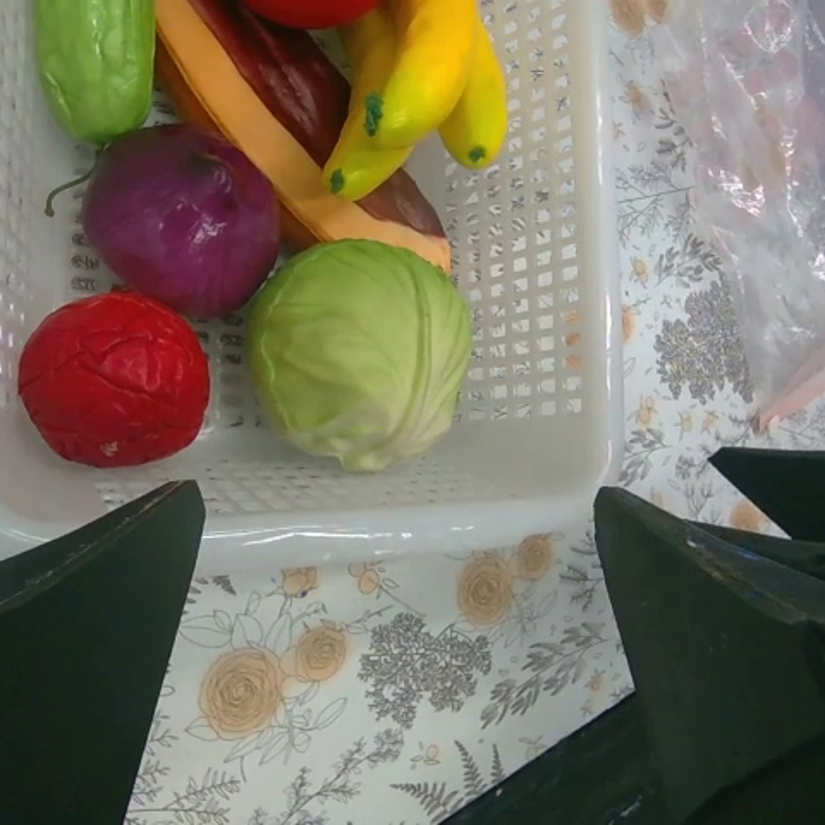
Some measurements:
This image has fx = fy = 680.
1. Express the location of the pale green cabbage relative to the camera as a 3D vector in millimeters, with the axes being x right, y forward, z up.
[-16, 254, 32]
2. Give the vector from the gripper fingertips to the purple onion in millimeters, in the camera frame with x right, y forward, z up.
[-79, 96, 93]
